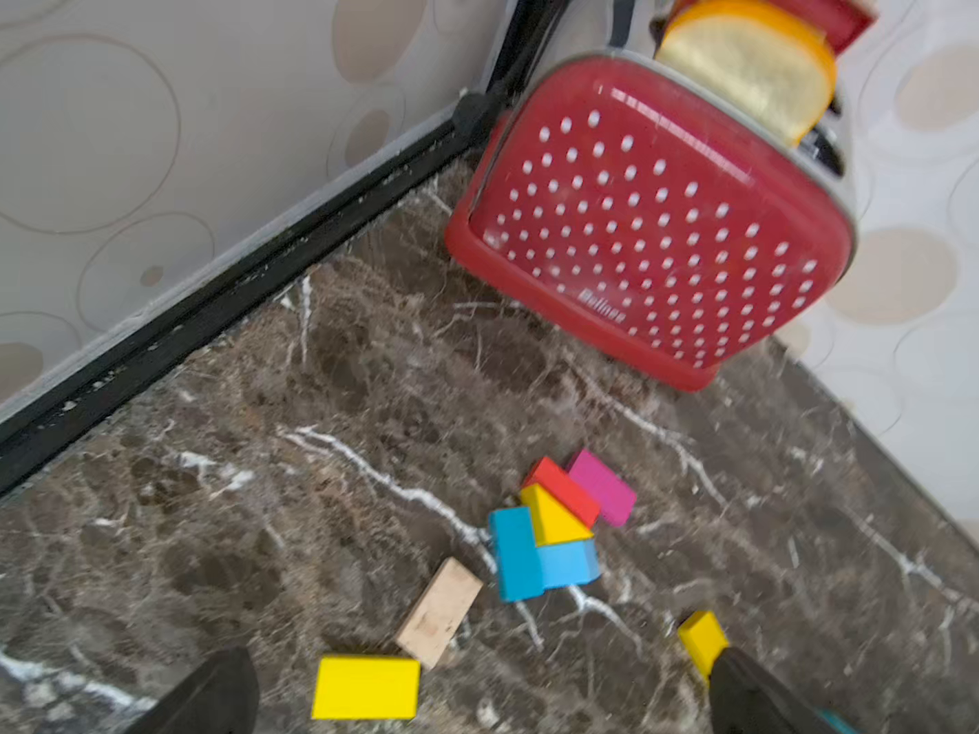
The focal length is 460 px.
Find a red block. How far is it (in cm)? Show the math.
Location: (544, 474)
Opposite edges: (532, 471), (600, 512)
Apparent size = √((600 - 532)² + (512 - 471)²) = 79 px
Actual size ≈ 6.3 cm
Distance from the camera = focal length · actual size / apparent size = 460 · 6.3 / 79 = 36.7 cm
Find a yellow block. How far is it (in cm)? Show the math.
Location: (365, 686)
Opposite edges: (316, 687), (418, 687)
Apparent size = 418 - 316 = 102 px
Actual size ≈ 6.0 cm
Distance from the camera = focal length · actual size / apparent size = 460 · 6.0 / 102 = 27.1 cm
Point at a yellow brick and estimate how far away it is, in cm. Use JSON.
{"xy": [705, 641], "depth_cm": 36.5}
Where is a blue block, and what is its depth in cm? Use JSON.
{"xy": [512, 523], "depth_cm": 34.1}
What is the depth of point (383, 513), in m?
0.326
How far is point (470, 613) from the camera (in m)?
0.326
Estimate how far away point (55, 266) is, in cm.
27.0
